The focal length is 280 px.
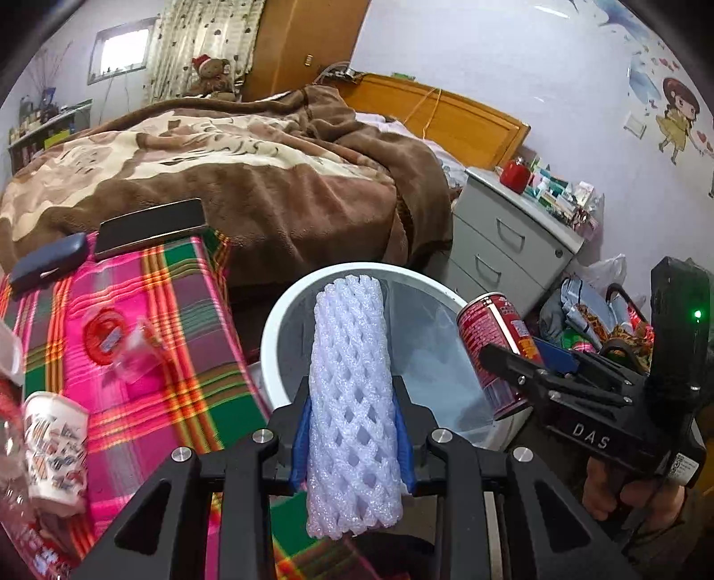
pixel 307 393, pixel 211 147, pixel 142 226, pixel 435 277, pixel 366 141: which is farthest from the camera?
pixel 435 277

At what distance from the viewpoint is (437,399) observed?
0.312 meters

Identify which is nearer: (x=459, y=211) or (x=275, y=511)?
(x=275, y=511)

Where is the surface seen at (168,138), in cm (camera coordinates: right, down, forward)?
(-60.6, -57.0, 60.7)

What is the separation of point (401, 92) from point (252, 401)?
158.2 cm

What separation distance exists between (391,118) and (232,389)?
4.894 feet

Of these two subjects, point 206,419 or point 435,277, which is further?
point 435,277

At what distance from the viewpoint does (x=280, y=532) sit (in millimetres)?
122

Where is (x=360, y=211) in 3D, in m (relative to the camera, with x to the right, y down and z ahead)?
(0.015, -0.245, 0.635)

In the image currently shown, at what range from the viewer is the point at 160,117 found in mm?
788

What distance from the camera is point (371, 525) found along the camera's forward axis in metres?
0.066

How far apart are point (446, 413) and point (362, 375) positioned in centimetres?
22.7

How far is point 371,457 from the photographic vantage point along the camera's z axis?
80 millimetres

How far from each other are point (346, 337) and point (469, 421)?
8.02 inches

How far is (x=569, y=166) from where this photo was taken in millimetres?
716

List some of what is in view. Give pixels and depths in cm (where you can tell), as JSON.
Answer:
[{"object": "paper cup", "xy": [54, 446]}, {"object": "can", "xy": [496, 339], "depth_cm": 16.6}, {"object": "white foam fruit net", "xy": [353, 393]}, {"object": "white trash bin", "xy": [277, 321], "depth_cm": 21.9}, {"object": "dark case", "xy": [49, 263]}, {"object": "red lid", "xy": [112, 339]}]

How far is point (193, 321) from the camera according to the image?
206 mm

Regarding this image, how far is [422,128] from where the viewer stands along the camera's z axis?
1085mm
